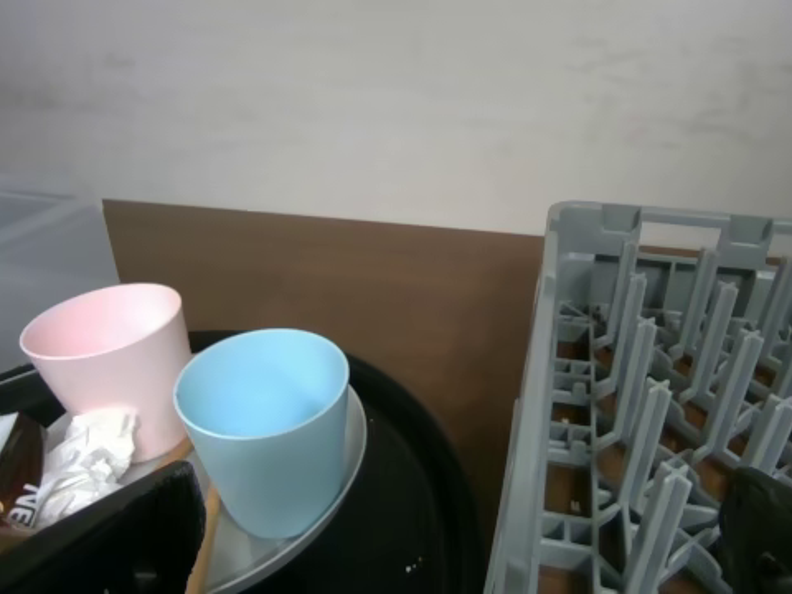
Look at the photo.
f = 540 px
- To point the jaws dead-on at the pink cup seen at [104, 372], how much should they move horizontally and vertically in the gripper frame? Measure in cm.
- Left: 17.5 centimetres, then down: 7.3 centimetres
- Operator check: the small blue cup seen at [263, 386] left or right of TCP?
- Left
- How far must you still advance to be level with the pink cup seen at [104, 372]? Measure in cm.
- 15.2 centimetres
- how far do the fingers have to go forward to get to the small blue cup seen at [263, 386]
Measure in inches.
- 6.3 inches
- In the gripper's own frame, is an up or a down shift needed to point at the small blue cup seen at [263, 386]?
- Down
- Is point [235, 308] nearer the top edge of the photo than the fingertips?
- Yes
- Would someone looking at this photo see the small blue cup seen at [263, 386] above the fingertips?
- Yes
